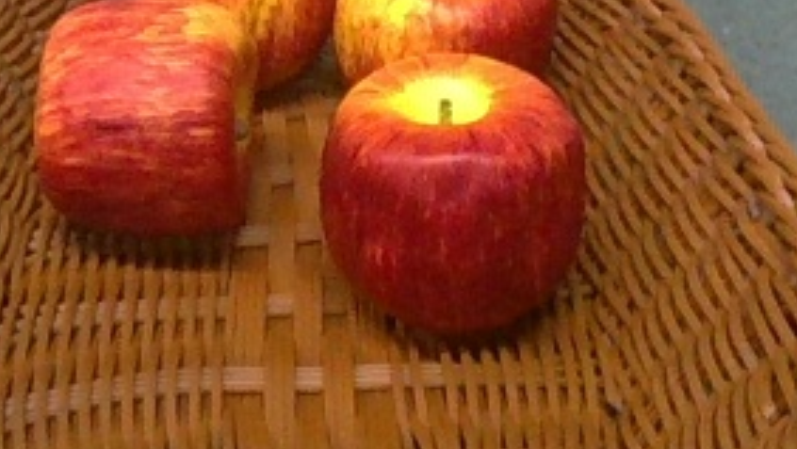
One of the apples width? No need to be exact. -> ~0.07 metres
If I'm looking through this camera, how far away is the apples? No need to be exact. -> ~0.26 metres
